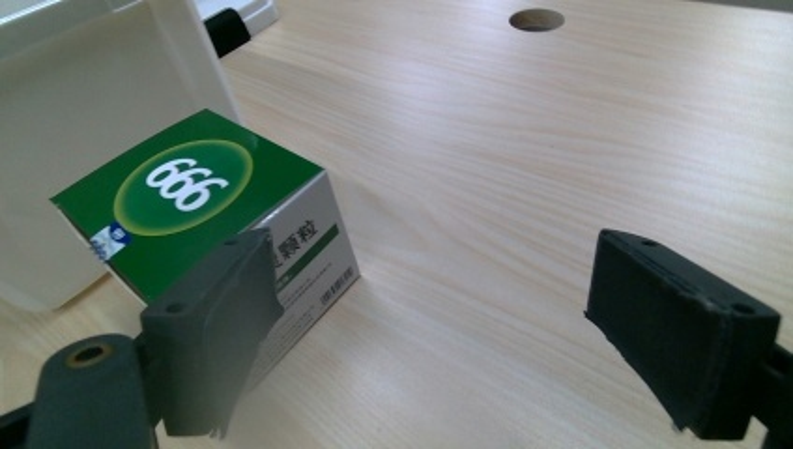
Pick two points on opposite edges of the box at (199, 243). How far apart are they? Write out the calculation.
Physical size ≈ 7.4 cm
Edge pixels: (144, 302), (287, 151)
Apparent size = √((287 - 144)² + (302 - 151)²) = 208 px
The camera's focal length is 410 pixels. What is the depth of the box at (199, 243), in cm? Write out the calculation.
Depth = focal length × physical size / apparent size = 410 × 7.4 / 208 = 14.6 cm
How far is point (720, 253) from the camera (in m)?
0.196
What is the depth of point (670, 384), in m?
0.073
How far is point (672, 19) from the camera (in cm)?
34.2
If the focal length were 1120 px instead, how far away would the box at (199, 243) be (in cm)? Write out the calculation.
Depth = focal length × physical size / apparent size = 1120 × 7.4 / 208 = 39.8 cm
